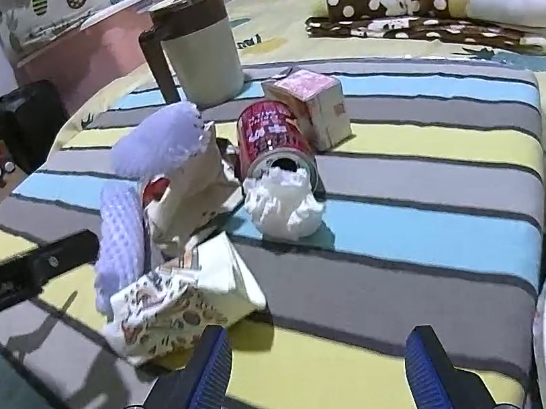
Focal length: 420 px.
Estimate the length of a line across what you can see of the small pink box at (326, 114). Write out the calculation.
Actual size: about 7.3 cm
Edge pixels: (289, 73), (348, 138)
Apparent size = sqrt((348 - 289)^2 + (138 - 73)^2) = 88 px
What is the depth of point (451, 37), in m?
0.653
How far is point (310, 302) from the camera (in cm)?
22.1
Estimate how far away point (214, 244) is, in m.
0.242
